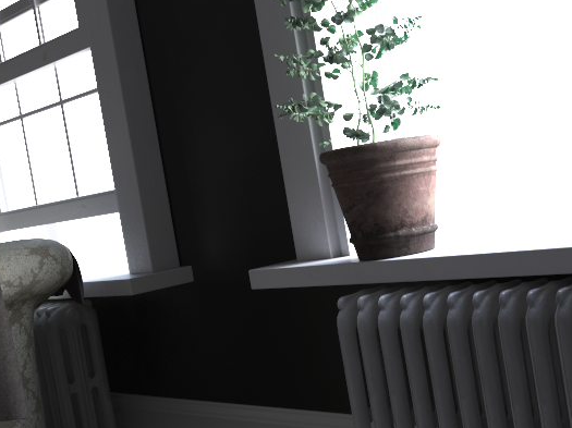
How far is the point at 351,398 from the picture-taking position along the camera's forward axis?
287 centimetres

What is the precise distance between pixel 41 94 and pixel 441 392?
9.64ft

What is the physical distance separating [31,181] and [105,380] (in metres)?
1.18

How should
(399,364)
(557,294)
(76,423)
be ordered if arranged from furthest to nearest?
(76,423), (399,364), (557,294)

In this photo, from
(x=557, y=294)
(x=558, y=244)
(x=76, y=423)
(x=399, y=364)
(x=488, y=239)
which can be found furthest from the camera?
(x=76, y=423)

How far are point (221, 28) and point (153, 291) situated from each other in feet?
4.18

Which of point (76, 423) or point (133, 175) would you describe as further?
point (76, 423)

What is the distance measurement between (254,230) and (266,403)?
0.70m

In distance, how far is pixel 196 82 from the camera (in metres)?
3.90

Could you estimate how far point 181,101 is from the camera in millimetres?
3995

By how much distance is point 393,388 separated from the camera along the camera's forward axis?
273 cm

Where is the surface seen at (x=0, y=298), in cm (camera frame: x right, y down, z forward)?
(-91, 27, 323)

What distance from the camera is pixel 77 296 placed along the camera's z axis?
4.04m

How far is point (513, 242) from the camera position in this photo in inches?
106

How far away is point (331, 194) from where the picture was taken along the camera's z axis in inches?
128

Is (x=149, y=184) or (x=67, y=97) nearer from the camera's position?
(x=149, y=184)

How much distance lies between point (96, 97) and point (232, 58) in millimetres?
982

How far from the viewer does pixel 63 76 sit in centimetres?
464

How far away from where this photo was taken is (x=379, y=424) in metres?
2.80

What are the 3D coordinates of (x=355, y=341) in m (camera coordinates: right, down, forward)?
(0.21, 0.38, 2.87)

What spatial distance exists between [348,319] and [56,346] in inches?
74.8

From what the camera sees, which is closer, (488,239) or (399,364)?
(399,364)

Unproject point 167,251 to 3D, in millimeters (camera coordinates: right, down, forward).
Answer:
(-494, 156, 4136)
